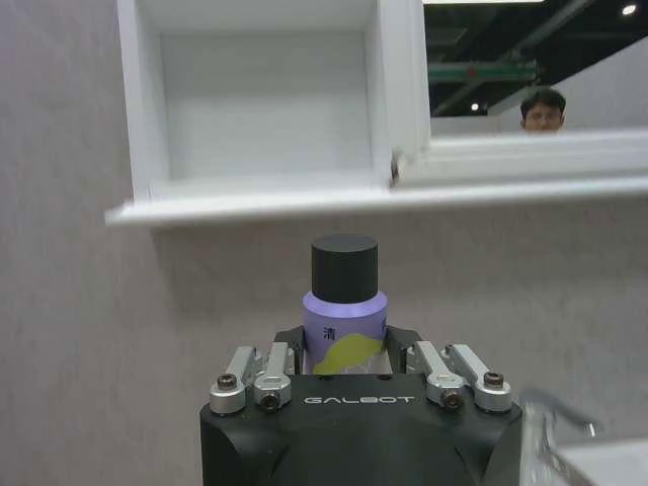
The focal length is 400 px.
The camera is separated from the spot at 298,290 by 53 cm.
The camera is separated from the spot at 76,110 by 50 cm.
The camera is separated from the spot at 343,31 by 51 cm.
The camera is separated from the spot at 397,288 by 54 cm.
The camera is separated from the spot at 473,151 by 44 cm.
